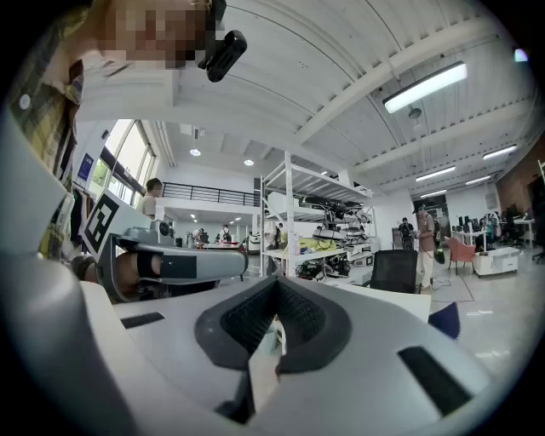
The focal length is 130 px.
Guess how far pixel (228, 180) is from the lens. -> 7043 millimeters.
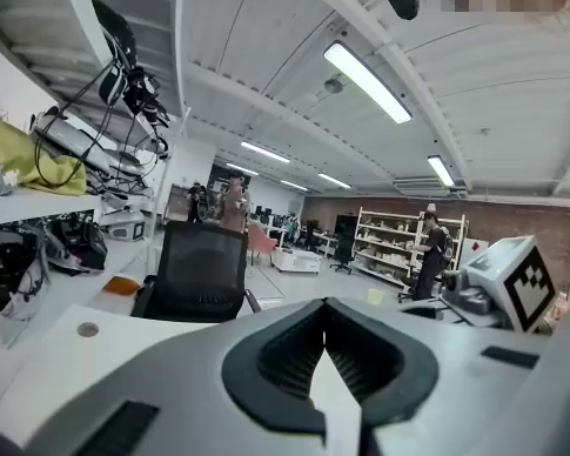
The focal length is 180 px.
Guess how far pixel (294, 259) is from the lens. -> 3701 millimeters.
